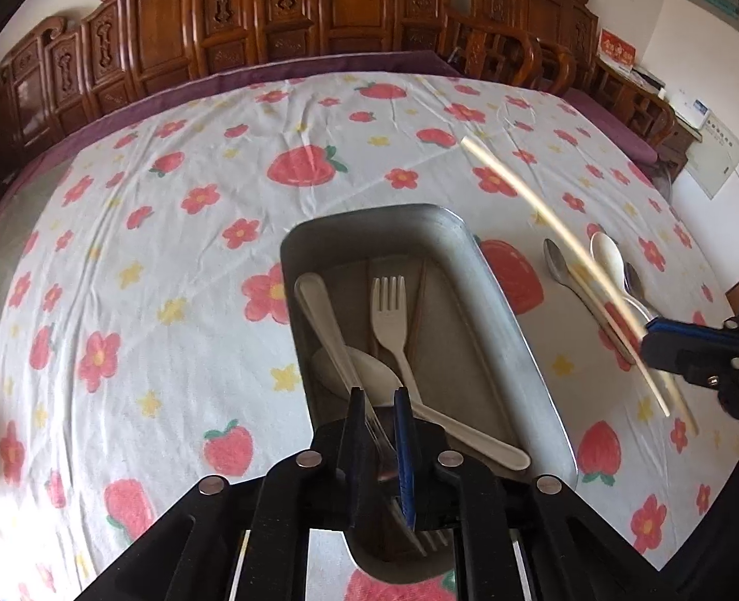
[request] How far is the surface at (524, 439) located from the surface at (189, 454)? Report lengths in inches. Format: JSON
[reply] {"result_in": 8.5}
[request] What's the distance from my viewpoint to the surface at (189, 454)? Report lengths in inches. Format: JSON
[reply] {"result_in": 6.5}
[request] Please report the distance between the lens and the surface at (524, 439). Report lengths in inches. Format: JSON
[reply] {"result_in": 6.8}
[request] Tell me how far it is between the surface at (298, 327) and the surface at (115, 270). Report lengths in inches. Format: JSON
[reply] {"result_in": 8.5}
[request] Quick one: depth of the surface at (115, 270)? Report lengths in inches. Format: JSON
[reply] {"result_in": 9.3}
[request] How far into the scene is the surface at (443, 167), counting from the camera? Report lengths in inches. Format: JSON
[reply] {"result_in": 12.8}
